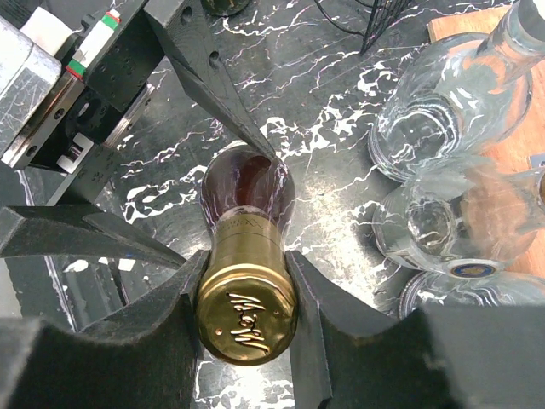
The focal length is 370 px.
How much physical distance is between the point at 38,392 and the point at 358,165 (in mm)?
405

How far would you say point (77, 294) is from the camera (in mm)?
417

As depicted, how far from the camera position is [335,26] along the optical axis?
1.448 ft

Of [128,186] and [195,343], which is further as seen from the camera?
[128,186]

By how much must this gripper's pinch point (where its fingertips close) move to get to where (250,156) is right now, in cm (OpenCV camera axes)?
(-0.5, -5.2, 9.2)

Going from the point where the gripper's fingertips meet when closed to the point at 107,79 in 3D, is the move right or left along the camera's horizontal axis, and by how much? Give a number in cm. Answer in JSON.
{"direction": "left", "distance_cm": 6.4}

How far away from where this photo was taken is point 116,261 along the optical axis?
0.43m

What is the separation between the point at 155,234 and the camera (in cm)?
42.0

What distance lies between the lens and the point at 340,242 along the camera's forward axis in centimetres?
40.8

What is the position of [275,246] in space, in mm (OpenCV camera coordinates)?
(1, 15, 131)

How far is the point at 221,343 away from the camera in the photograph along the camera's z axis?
106 mm

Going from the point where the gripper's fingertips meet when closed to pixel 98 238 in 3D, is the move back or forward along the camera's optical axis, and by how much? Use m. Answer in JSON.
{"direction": "forward", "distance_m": 0.040}

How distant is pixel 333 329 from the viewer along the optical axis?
2.69 inches

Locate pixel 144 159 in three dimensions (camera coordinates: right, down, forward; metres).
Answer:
(-0.153, -0.053, 0.433)

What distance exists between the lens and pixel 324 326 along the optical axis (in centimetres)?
7.5

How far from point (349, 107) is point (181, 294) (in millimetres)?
376

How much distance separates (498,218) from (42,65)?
234 millimetres

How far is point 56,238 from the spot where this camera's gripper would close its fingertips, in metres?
0.10

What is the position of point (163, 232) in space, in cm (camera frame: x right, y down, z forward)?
(-12.7, 3.2, 42.0)

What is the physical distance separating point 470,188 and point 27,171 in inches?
18.68

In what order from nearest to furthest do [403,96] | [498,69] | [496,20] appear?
1. [498,69]
2. [403,96]
3. [496,20]

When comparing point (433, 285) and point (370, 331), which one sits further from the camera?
point (433, 285)

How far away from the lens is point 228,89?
0.20m

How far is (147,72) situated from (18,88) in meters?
0.10

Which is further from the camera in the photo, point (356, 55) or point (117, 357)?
point (356, 55)

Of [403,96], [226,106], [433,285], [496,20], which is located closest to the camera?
[226,106]

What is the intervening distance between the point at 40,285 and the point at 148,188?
0.560 feet
